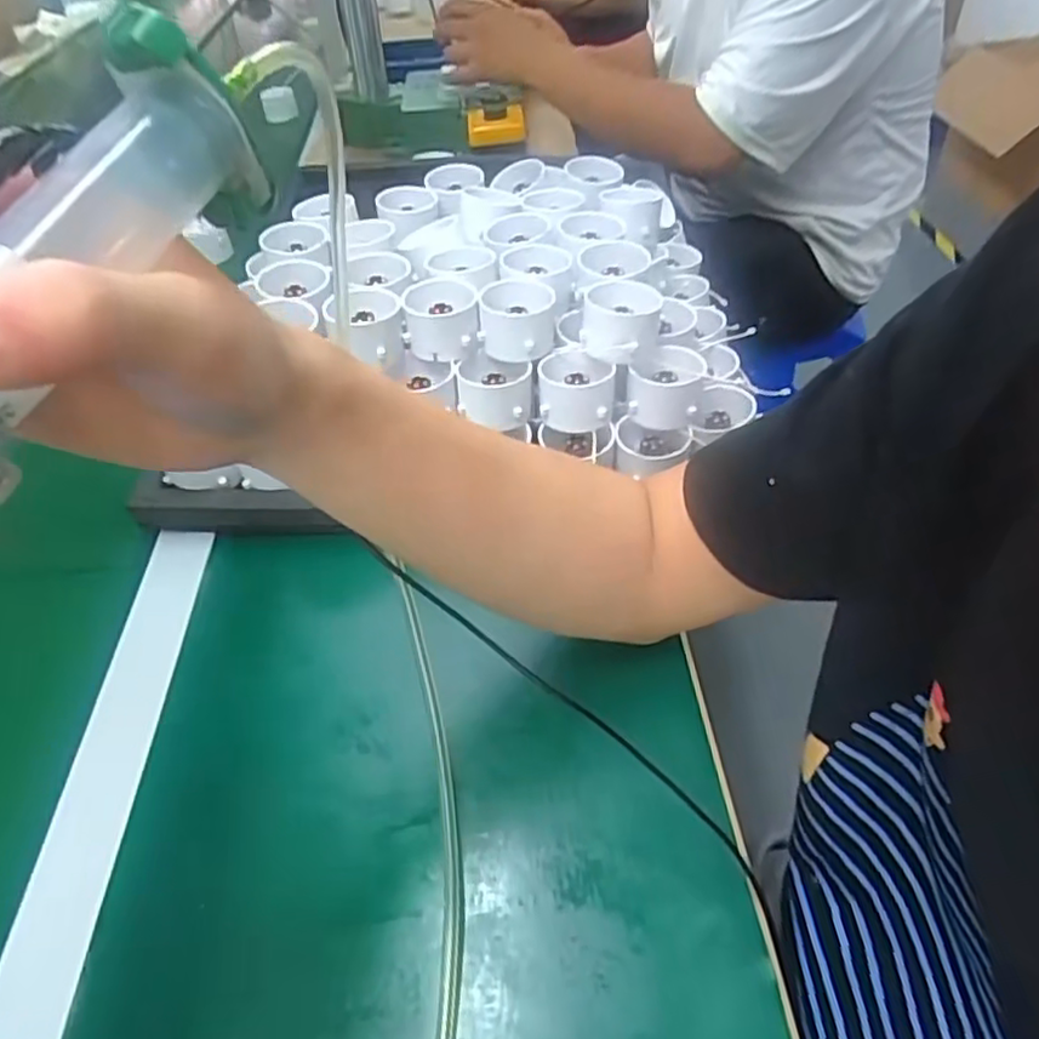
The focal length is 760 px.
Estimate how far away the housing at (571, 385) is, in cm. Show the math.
Endpoints: (575, 347), (575, 434)
Real size: about 5.8 cm
Size in the image = 434 - 347 = 87 px
Depth = focal length * real size / size in the image = 760 * 5.8 / 87 = 50.7 cm
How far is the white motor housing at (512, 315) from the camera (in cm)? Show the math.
Endpoints: (517, 279), (517, 363)
Real size: about 5.6 cm
Size in the image = 363 - 279 = 84 px
Depth = focal length * real size / size in the image = 760 * 5.6 / 84 = 50.7 cm
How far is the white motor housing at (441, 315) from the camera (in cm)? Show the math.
Endpoints: (441, 276), (441, 362)
Real size: about 5.8 cm
Size in the image = 362 - 276 = 86 px
Depth = focal length * real size / size in the image = 760 * 5.8 / 86 = 51.3 cm
